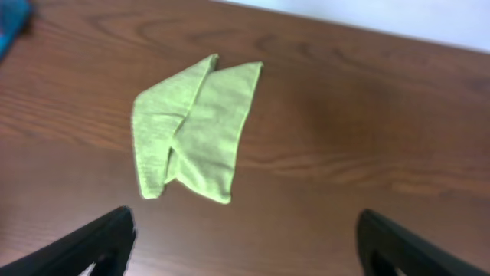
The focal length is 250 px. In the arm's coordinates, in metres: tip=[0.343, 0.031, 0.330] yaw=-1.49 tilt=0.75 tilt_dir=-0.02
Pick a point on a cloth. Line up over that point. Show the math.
Cloth: at (191, 110)
Going straight down, the gripper lands at: (224, 221)
Offset right in the picture: about -0.065 m
Offset up in the picture: about 0.188 m
Picture right, in the arm's axes = (cos(yaw), sin(yaw)) = (cos(-1.49), sin(-1.49)) = (0.081, -0.997)
Picture up, in the arm's axes = (-sin(yaw), cos(yaw)) = (0.997, 0.081)
Move = offset right * picture right + offset up * picture up = -0.065 * (0.081, -0.997) + 0.188 * (0.997, 0.081) = (0.182, 0.080) m
Target = tip + move = (0.343, 0.031) + (0.182, 0.080) = (0.525, 0.111) m
Distance to move = sqrt(0.182^2 + 0.080^2) = 0.199 m
Already lined up (within 0.02 m)? 0.199 >= 0.02, so no
